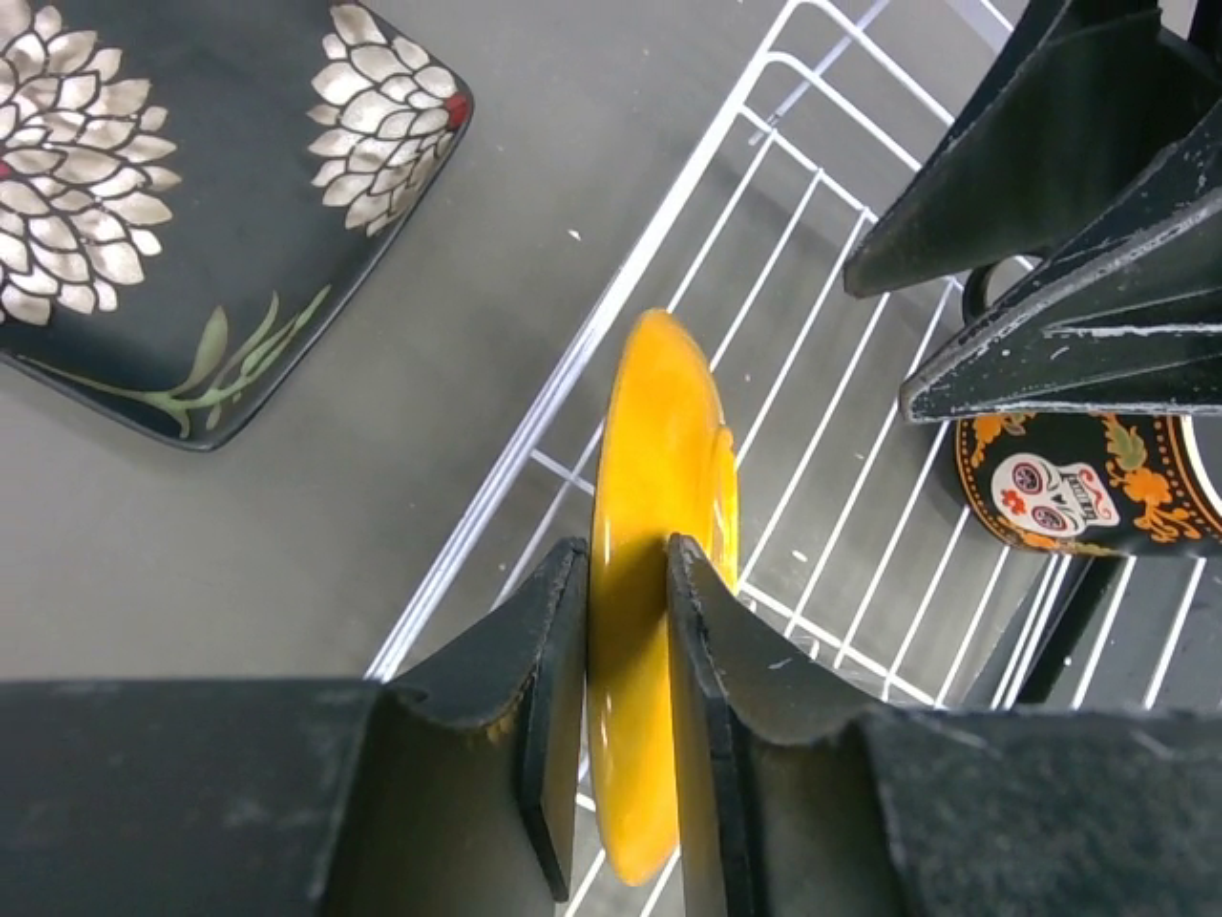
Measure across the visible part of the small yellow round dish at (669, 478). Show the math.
Real size: about 12.4 cm
Opposite edges: (650, 875), (675, 319)
Size in the image = sqrt((675 - 650)^2 + (875 - 319)^2) = 557 px
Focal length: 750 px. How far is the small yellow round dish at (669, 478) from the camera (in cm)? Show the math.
Depth = focal length * real size / size in the image = 750 * 12.4 / 557 = 16.7 cm
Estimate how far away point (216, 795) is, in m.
0.03
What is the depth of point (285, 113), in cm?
30.7
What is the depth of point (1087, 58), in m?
0.18
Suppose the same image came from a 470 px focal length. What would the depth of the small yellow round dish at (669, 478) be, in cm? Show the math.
Depth = focal length * real size / size in the image = 470 * 12.4 / 557 = 10.5 cm
